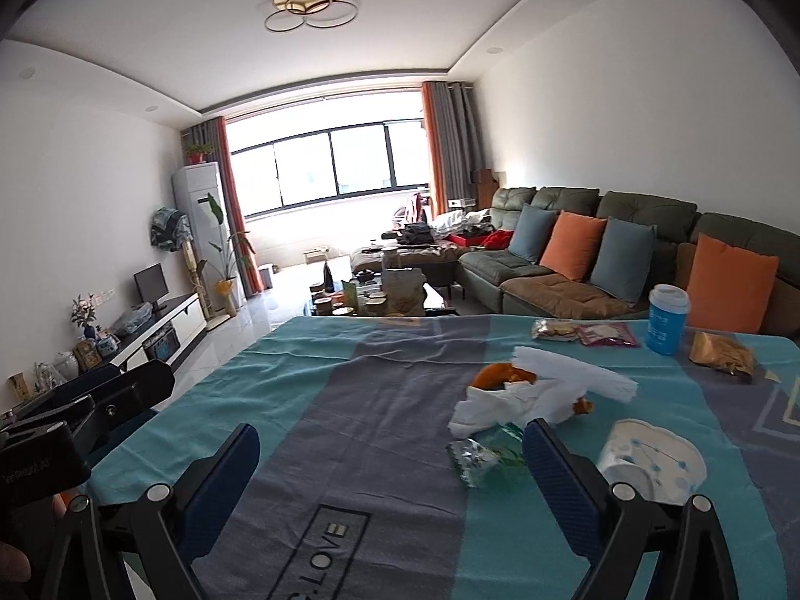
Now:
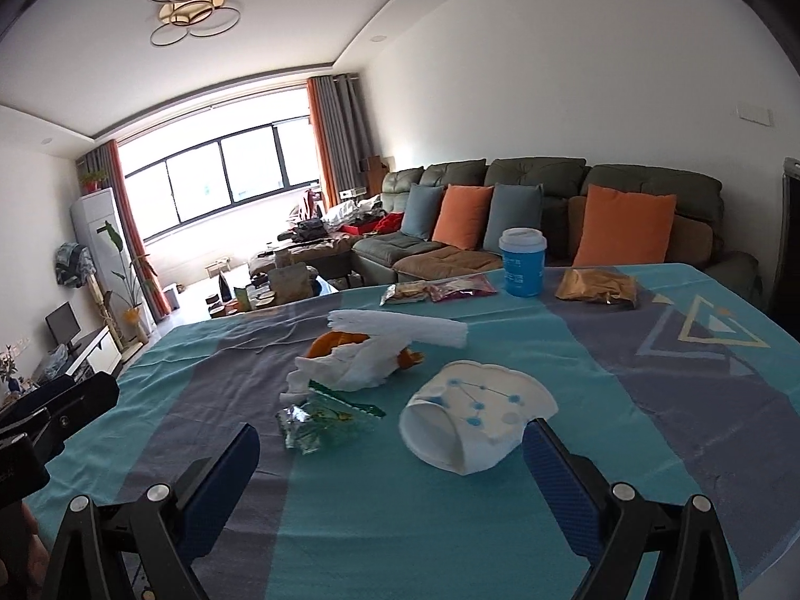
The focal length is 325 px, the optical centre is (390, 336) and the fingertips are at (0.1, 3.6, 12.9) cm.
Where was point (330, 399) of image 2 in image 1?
[515, 440]
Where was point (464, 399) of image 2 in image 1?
[646, 461]
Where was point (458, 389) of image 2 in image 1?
[640, 449]
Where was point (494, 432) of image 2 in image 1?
[670, 494]
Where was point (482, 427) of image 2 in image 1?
[662, 489]
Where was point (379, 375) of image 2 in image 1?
[555, 420]
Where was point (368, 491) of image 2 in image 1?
[546, 538]
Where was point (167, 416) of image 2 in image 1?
[301, 421]
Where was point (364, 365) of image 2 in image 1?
[546, 408]
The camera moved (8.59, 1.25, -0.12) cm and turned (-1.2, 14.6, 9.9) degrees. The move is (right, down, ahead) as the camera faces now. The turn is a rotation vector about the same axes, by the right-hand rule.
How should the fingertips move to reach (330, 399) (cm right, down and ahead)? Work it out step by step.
Same point in image 1: (515, 440)
Lens distortion: too large to triangulate
Depth by eye: about 22.3 cm
Right of the camera = (x - centre x) * depth / focal length = (330 - 390) * 22.3 / 325 = -4.1 cm
Down from the camera = (y - centre y) * depth / focal length = (399 - 336) * 22.3 / 325 = 4.3 cm
From the fingertips = (right, down, depth) - fingertips = (-4.1, 4.3, 22.3) - (0.1, 3.6, 12.9) = (-4.2, 0.7, 9.4) cm
Is that point where the fingertips would close? no
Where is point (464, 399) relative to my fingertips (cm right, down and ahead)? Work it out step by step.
Same point in image 1: (646, 461)
Lens distortion: too large to triangulate
Depth by eye: about 18.5 cm
Right of the camera: about 4.4 cm
Down from the camera: about 3.7 cm
From the fingertips = (right, down, depth) - fingertips = (4.4, 3.7, 18.5) - (0.1, 3.6, 12.9) = (4.3, 0.1, 5.6) cm
Is that point where the fingertips would close? no
